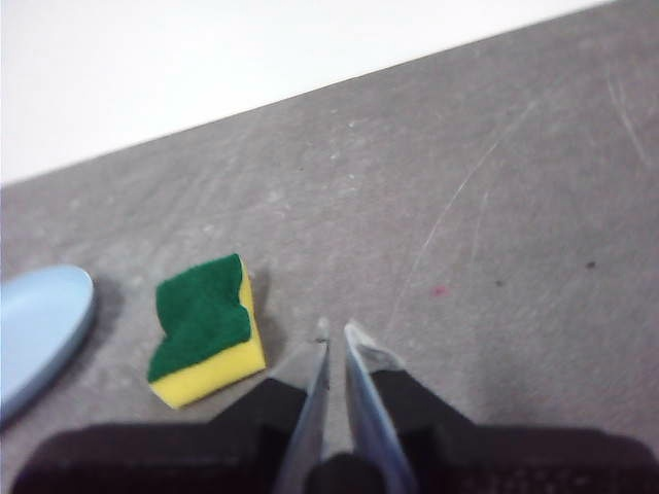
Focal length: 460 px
Prompt: How far ahead, along the approach direction, is the sponge near (207, 318) from the gripper fingers, in meters?
Response: 0.150 meters

Prompt: Is the gripper currently to the right of the sponge near (207, 318), so that it must move left?
Response: yes

